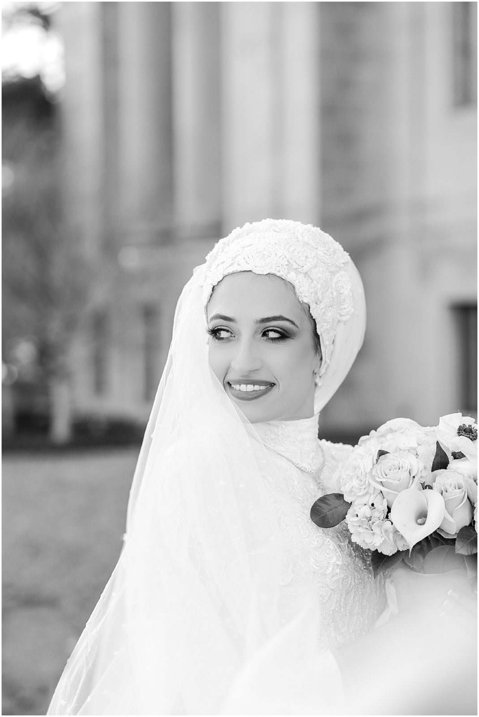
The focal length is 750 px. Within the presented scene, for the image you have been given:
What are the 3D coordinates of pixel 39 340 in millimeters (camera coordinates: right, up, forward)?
(-3547, 313, 13281)

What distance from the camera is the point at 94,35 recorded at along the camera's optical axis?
14211 millimetres

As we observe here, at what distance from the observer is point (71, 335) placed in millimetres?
12922

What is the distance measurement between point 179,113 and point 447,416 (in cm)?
1229

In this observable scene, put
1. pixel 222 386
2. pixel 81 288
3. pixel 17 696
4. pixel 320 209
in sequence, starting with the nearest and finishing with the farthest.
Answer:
pixel 222 386 → pixel 17 696 → pixel 320 209 → pixel 81 288

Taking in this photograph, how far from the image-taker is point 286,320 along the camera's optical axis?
2.13 metres

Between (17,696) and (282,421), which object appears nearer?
(282,421)

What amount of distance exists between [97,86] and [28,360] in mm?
5397

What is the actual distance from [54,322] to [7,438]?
2173 mm

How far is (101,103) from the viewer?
14.4 m

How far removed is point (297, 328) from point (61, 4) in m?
15.2

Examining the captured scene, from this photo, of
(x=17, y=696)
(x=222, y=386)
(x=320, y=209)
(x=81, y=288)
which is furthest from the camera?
(x=81, y=288)

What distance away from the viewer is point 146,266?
42.3 feet

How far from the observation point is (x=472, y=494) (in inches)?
73.0

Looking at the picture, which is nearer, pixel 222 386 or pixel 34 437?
pixel 222 386

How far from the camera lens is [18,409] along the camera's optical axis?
1574 cm

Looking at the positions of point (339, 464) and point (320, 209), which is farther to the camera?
point (320, 209)

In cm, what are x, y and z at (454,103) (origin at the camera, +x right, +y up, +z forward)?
(274, 325, 954)

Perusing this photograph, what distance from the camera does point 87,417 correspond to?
13.9 m

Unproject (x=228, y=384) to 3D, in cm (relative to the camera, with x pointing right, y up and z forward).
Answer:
(-3, -7, 218)

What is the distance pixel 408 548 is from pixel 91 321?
11.6 m

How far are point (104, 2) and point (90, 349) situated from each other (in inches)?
258

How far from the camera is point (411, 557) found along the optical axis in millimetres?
1864
